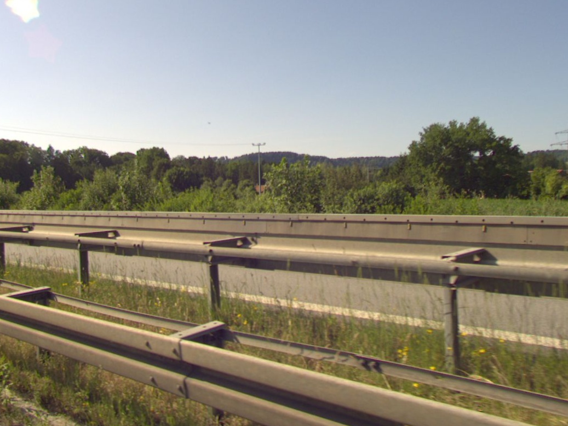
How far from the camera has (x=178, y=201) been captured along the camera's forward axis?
25914 millimetres

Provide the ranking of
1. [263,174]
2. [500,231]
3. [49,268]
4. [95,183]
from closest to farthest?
[49,268], [500,231], [263,174], [95,183]

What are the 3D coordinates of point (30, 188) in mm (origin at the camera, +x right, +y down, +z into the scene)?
(-17181, -1596, 35725)

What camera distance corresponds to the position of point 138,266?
902 centimetres

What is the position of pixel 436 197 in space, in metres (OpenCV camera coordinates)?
(5.32, -0.55, 19.80)

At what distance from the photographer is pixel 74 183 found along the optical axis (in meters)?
32.0

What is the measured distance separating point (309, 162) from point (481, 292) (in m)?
18.0

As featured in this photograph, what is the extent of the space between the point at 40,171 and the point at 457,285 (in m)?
35.4

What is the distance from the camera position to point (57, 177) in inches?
1373

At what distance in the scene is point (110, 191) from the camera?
2973 cm

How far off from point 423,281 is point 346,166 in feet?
55.9

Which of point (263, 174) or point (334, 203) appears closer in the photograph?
point (334, 203)

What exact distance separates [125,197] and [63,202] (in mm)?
6298

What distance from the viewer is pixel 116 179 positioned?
27598mm

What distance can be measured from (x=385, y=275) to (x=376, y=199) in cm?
1557

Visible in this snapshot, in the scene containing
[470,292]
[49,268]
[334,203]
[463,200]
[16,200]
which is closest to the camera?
[470,292]

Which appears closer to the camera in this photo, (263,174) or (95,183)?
(263,174)

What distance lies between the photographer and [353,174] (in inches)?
828

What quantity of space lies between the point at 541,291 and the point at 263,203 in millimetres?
18513

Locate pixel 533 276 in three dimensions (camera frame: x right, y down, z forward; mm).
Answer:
(1296, 321, 2998)

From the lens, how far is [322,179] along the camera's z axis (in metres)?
22.0

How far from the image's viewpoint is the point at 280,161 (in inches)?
838

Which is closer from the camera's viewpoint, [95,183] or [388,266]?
[388,266]
